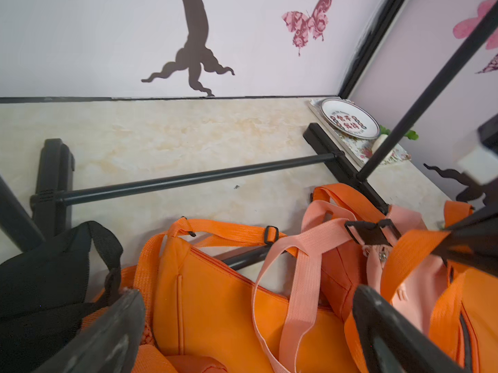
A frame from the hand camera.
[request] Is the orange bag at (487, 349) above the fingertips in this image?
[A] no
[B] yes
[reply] A
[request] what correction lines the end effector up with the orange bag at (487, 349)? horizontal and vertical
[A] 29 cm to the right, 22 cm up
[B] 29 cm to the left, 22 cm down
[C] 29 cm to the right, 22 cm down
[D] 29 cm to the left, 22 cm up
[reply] C
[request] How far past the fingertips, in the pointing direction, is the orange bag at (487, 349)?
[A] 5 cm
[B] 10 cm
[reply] B
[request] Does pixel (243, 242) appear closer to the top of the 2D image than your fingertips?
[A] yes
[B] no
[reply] A
